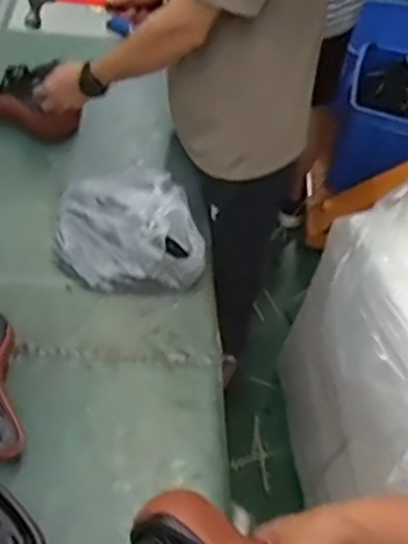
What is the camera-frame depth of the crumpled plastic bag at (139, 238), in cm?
120.1
